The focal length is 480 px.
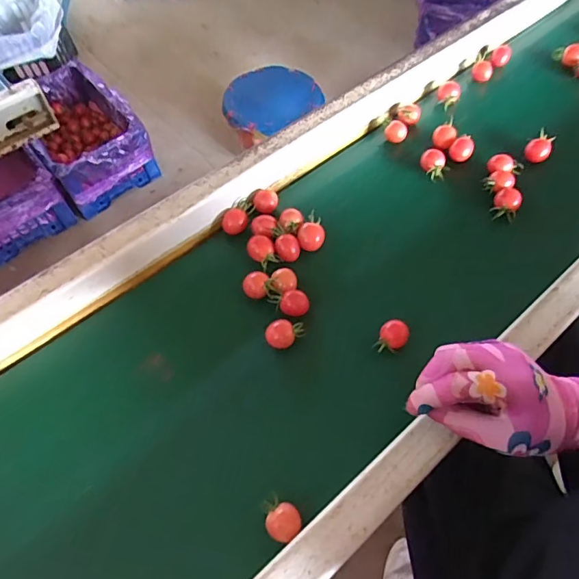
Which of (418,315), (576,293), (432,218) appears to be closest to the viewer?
(576,293)

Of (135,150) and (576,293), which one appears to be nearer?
(576,293)

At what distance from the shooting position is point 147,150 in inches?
48.63

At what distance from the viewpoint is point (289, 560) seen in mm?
332

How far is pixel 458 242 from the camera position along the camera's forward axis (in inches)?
23.74

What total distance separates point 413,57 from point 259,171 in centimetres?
27.0

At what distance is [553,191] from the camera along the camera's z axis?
0.612 meters

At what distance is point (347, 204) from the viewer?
0.578 metres

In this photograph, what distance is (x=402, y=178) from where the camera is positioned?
0.592 m

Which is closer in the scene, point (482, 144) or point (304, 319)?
point (304, 319)

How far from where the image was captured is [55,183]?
1.129 meters

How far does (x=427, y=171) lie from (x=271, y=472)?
39.6 cm

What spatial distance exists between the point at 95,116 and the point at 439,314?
1207 mm

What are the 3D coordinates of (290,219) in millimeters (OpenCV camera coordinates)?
(1, -79, 534)

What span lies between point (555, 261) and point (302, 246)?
0.373 metres

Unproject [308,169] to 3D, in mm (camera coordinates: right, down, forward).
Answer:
(23, -149, 591)

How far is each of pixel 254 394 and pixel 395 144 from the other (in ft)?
1.216

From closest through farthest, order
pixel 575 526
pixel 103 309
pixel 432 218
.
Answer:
pixel 575 526 → pixel 103 309 → pixel 432 218

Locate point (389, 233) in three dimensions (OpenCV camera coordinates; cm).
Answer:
(12.1, -6.8, 57.6)

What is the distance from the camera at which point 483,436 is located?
343 mm

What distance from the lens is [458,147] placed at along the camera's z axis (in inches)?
23.35

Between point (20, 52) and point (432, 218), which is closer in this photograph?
point (432, 218)

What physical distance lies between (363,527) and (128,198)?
3.793 ft
